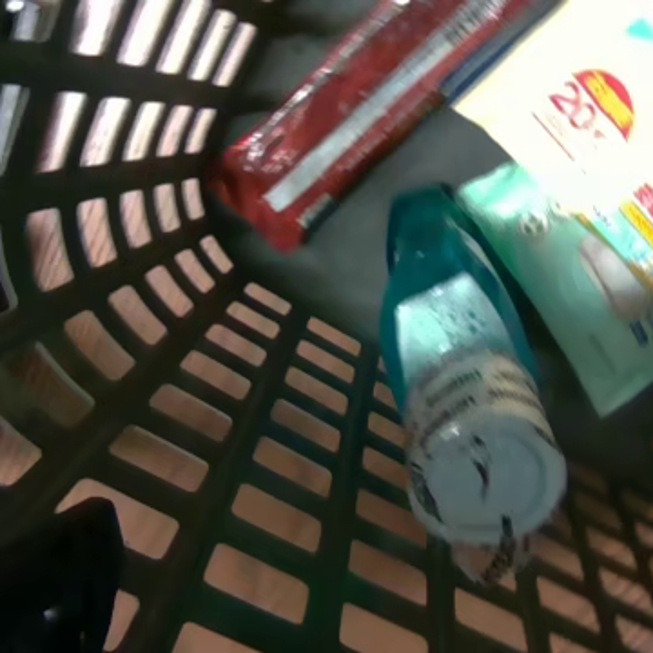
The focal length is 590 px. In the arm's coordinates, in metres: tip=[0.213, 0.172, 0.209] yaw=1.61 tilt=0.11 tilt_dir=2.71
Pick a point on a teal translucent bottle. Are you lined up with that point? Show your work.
Teal translucent bottle: at (488, 465)
Where the gripper would land: (389, 429)
Error right in the picture ≈ 0.019 m
Error up in the picture ≈ 0.000 m
Picture right, in the arm's axes = (cos(yaw), sin(yaw)) = (cos(1.61), sin(1.61)) = (-0.039, 0.999)
Picture up, in the arm's axes = (-sin(yaw), cos(yaw)) = (-0.999, -0.039)
Move = error right × picture right + error up × picture up = 0.019 × (-0.039, 0.999) + 0.000 × (-0.999, -0.039) = (-0.001, 0.019) m
Goal = tip + move = (0.213, 0.172) + (-0.001, 0.019) = (0.212, 0.191) m
Distance to move = √((-0.001)² + 0.019²) = 0.019 m
Lined up (within 0.02 m)? 0.019 < 0.02, so yes
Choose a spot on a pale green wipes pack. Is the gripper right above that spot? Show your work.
Pale green wipes pack: at (624, 345)
Where the gripper would land: (389, 429)
Error right in the picture ≈ 0.109 m
Error up in the picture ≈ -0.034 m, after correcting for the viewing angle (in raw pixels, the point is above the landing spot)
Picture right, in the arm's axes = (cos(yaw), sin(yaw)) = (cos(1.61), sin(1.61)) = (-0.039, 0.999)
Picture up, in the arm's axes = (-sin(yaw), cos(yaw)) = (-0.999, -0.039)
Move = error right × picture right + error up × picture up = 0.109 × (-0.039, 0.999) + (-0.034) × (-0.999, -0.039) = (0.030, 0.110) m
Goal = tip + move = (0.213, 0.172) + (0.030, 0.110) = (0.243, 0.282) m
Distance to move = √(0.030² + 0.110²) = 0.114 m
Lined up (within 0.02 m)? 0.114 ≥ 0.02, so no
